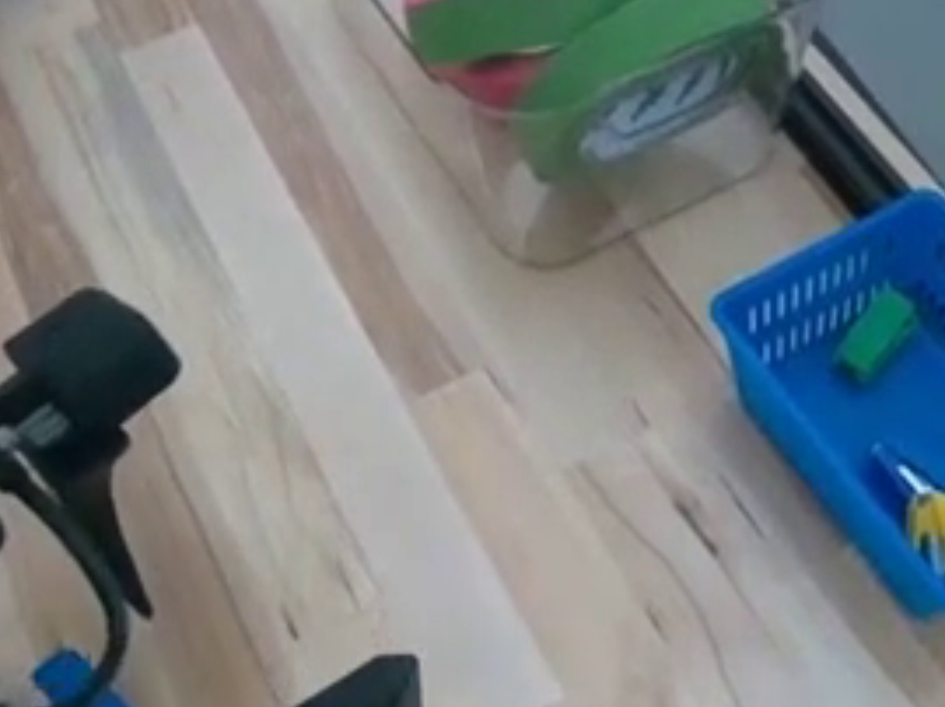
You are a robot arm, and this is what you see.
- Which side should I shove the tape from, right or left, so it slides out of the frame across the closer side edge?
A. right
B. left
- B
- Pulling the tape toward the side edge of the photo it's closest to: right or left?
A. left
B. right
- B
